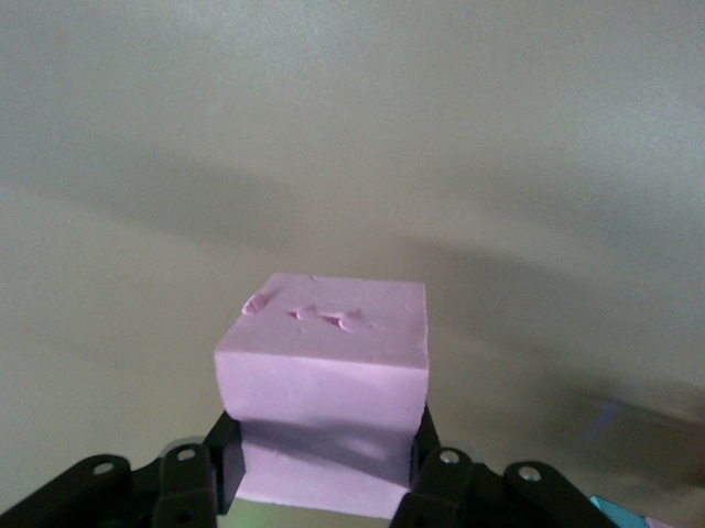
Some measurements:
Measure how far pixel <394, 327> and pixel <69, 177> are from each other.
A) 0.363 m
B) 0.562 m
C) 0.234 m
D) 0.870 m
A
Of pixel <333, 135> and pixel <30, 462>, is the latter farther from the camera?
A) No
B) Yes
B
Please compare pixel <394, 327> and pixel <632, 145> and say which is nearer to the camera.
A) pixel <632, 145>
B) pixel <394, 327>
B
At what distance from the camera does pixel <641, 274> appear?
A) 0.186 m
B) 0.332 m
C) 0.058 m
D) 0.104 m
B
What is the Euclidean distance between pixel <641, 274> and pixel <333, 135>?
A) 0.263 m
B) 1.253 m
C) 0.574 m
D) 0.121 m
A
